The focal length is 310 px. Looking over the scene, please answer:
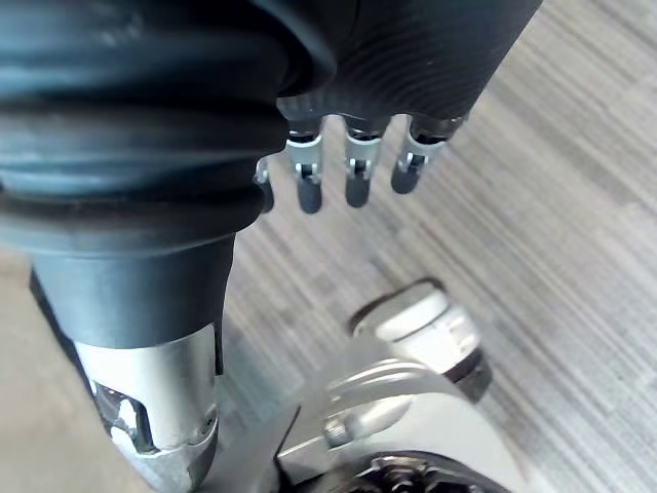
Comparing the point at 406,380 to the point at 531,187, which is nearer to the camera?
the point at 406,380

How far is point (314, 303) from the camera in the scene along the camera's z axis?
599 millimetres

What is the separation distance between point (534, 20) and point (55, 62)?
0.804 metres

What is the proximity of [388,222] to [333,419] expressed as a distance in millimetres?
463

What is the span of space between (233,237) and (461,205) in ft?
1.885

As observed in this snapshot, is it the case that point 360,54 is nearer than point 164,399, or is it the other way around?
point 360,54

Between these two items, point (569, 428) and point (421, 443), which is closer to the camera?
point (421, 443)

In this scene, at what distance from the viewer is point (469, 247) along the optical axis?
0.556 metres

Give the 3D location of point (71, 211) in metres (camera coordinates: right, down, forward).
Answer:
(-0.044, -0.009, 0.054)

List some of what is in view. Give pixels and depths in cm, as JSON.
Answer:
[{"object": "floor", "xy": [533, 226], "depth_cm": 53.7}]

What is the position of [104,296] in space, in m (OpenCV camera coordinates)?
(-0.047, 0.008, 0.067)

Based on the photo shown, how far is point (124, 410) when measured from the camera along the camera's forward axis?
8.5 centimetres

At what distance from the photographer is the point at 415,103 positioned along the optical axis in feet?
0.300

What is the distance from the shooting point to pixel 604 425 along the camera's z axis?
0.486m

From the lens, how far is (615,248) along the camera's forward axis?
0.507m

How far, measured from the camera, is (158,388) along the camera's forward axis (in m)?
0.085

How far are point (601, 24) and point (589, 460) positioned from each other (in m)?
0.759

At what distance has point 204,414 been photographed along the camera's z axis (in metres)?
0.100
